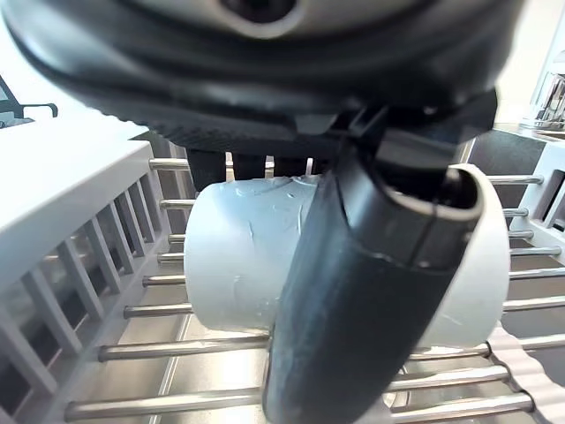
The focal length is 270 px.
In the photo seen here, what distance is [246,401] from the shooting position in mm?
96

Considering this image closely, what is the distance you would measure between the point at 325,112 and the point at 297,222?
1.56 inches

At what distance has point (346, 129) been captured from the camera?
6.1 centimetres

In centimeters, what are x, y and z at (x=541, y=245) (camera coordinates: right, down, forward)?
(21.3, 1.9, 22.7)

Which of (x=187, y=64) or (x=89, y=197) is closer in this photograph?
(x=187, y=64)

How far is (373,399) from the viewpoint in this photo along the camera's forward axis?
73 millimetres

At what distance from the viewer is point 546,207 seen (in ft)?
0.756

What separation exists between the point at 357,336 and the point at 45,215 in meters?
0.132

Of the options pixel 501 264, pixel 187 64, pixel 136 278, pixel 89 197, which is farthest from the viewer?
pixel 136 278

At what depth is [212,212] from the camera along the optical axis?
0.093m

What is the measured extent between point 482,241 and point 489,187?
0.056ft

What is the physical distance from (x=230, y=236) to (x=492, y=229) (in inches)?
3.35

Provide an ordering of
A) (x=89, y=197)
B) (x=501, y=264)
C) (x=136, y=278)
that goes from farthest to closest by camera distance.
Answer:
(x=136, y=278), (x=89, y=197), (x=501, y=264)

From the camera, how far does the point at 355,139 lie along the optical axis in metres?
0.060

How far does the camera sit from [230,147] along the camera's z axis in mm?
84

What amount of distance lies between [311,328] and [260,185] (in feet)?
0.178

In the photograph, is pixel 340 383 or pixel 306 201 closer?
pixel 340 383

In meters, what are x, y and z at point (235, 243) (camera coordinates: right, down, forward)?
(-0.019, 0.007, 0.090)

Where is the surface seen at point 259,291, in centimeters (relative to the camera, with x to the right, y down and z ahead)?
(-1.1, 2.3, 9.0)

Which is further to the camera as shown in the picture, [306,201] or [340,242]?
[306,201]

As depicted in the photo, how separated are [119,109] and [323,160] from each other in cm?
5.6

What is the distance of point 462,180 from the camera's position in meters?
0.062

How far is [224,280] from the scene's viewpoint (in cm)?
9.0
